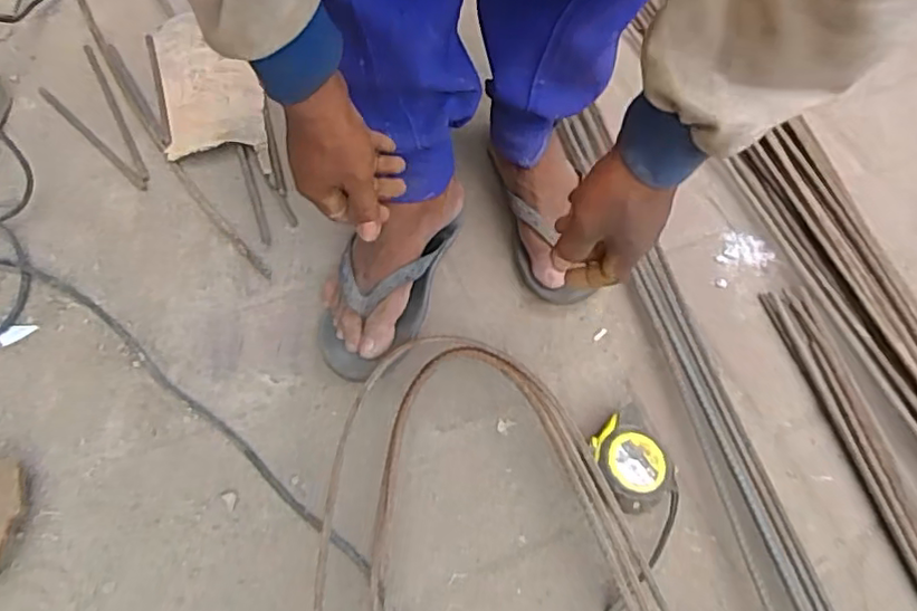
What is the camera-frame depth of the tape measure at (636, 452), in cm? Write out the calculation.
Edges: (607, 416), (656, 506)
Real span parallel to the image plane ~ 9.2 cm
Span in the image = sqrt((656 - 607)**2 + (506 - 416)**2) = 102 px
Focal length ~ 680 px
Depth = focal length * real span / span in the image = 680 * 9.2 / 102 = 61.3 cm
